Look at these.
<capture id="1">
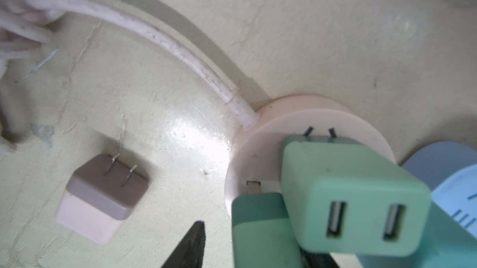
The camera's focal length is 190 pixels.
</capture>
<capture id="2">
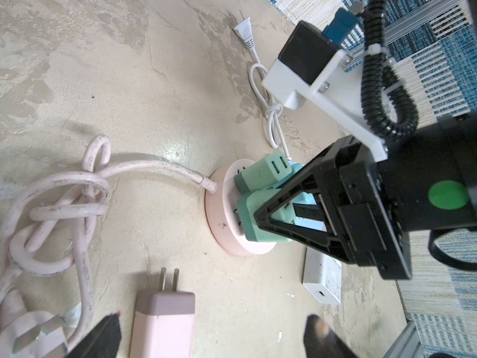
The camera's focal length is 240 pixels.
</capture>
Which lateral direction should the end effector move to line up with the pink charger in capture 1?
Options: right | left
left

